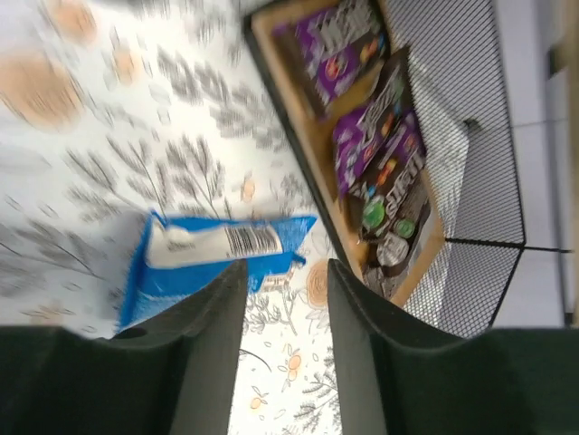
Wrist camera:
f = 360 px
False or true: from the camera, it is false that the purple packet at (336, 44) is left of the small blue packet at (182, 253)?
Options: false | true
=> true
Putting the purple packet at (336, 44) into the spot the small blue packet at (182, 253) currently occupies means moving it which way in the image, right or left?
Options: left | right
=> left
